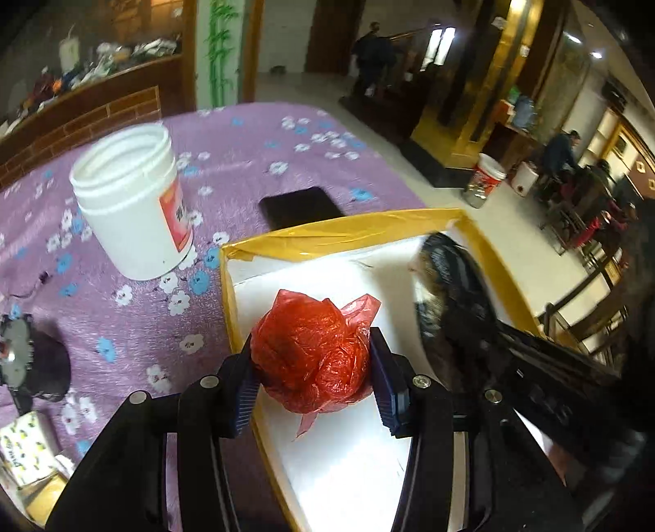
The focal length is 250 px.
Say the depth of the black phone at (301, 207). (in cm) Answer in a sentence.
Relative to the camera, the black phone at (301, 207) sits at a depth of 25.0 centimetres.

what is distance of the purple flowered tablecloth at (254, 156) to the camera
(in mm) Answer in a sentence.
From where the picture was taken, the purple flowered tablecloth at (254, 156) is about 309 millimetres away.

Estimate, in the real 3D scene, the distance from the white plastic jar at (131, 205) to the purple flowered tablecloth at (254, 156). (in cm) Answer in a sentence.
The direct distance between the white plastic jar at (131, 205) and the purple flowered tablecloth at (254, 156) works out to 21.7 centimetres.

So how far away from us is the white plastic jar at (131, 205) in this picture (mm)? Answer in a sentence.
The distance from the camera to the white plastic jar at (131, 205) is 125 millimetres.

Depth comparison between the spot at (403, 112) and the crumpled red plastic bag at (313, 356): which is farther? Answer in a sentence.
Of the spot at (403, 112) and the crumpled red plastic bag at (313, 356), the one sitting further away is the spot at (403, 112).

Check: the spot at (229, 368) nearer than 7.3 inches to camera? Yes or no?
Yes.

